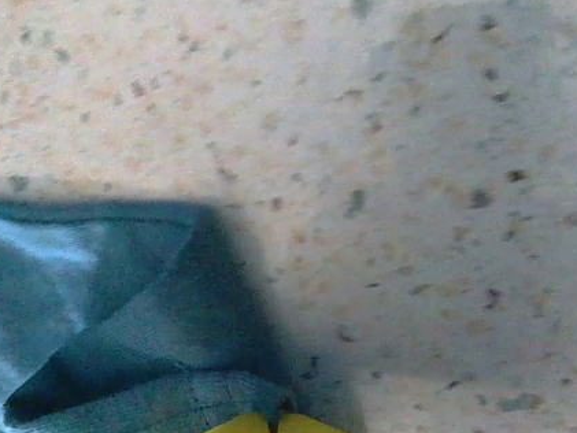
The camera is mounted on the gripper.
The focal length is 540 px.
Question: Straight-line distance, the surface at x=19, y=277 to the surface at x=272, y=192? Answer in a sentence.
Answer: My estimate is 63 millimeters.

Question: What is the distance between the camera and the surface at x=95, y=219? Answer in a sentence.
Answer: The depth is 108 millimeters.

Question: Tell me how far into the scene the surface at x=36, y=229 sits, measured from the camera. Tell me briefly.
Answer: 111 millimeters.

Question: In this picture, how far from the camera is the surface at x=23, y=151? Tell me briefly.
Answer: Roughly 110 millimeters from the viewpoint.

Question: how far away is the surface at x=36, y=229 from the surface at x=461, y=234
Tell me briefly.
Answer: About 85 millimeters apart.

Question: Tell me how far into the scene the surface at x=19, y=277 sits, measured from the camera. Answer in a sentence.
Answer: I'd estimate 118 millimeters.

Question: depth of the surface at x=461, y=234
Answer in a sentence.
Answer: It's 91 millimeters away.

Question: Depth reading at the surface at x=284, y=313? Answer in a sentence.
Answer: The surface at x=284, y=313 sits about 104 millimeters away.

